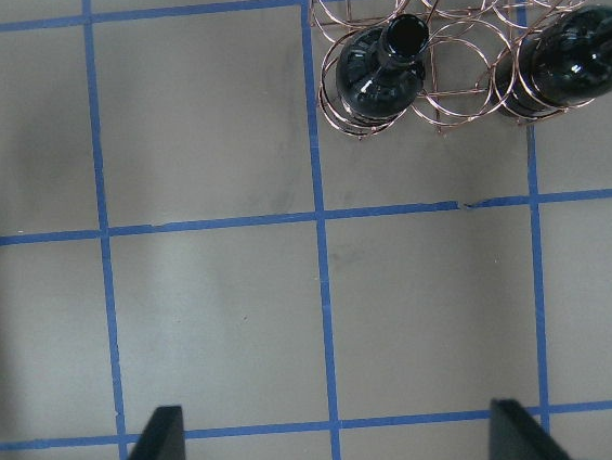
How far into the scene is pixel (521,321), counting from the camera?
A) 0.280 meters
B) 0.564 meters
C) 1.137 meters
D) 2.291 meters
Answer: B
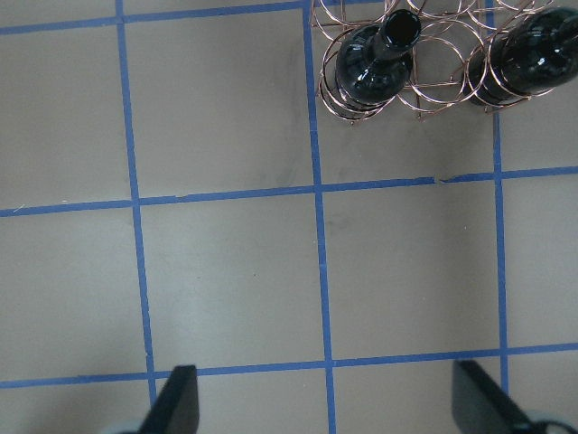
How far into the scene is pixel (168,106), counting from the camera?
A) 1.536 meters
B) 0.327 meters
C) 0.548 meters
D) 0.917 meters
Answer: C
